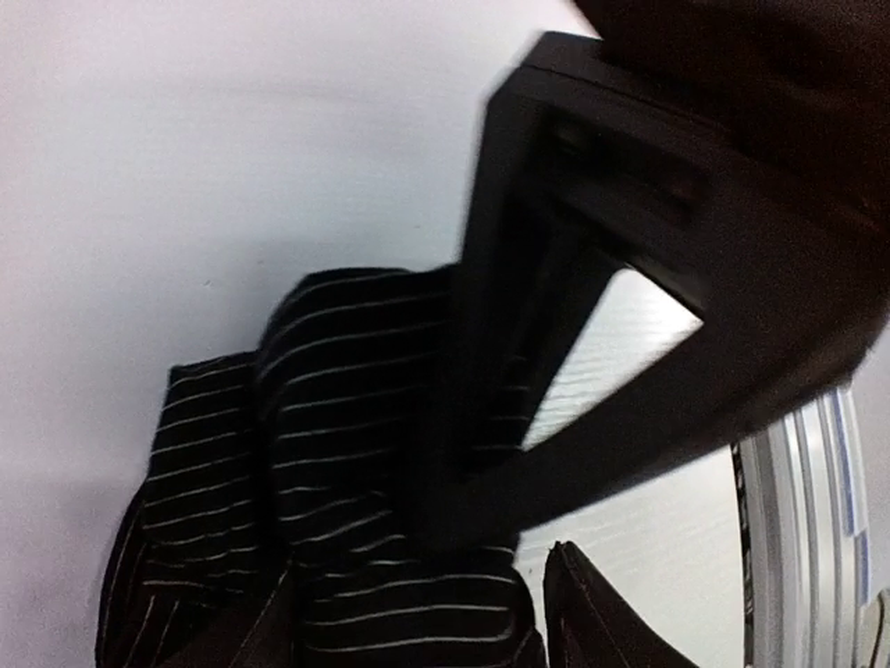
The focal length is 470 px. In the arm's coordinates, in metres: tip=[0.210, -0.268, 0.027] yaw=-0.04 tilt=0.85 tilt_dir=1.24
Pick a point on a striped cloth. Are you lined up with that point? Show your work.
Striped cloth: pixel (282, 439)
Spot straight below the gripper: (430, 570)
Error right in the picture ~ -0.033 m
Error up in the picture ~ 0.026 m
Picture right, in the arm's axes = (cos(yaw), sin(yaw)) = (cos(-0.04), sin(-0.04)) = (0.999, -0.040)
Picture up, in the arm's axes = (-sin(yaw), cos(yaw)) = (0.040, 0.999)
Move = error right * picture right + error up * picture up = -0.033 * (0.999, -0.040) + 0.026 * (0.040, 0.999) = (-0.032, 0.027) m
Target = tip + move = (0.210, -0.268) + (-0.032, 0.027) = (0.178, -0.241) m
Length of the move = sqrt((-0.032)**2 + 0.027**2) = 0.042 m
Lined up (within 0.02 m)? 0.042 >= 0.02, so no
